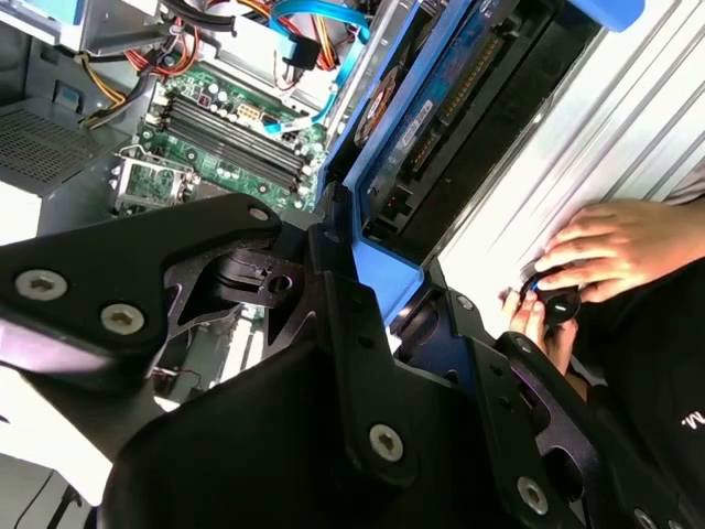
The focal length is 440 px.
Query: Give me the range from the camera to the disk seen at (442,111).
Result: 124 mm
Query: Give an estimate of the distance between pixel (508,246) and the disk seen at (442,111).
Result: 410 mm
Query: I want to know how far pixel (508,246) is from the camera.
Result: 503 mm
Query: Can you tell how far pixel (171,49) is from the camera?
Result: 364 mm
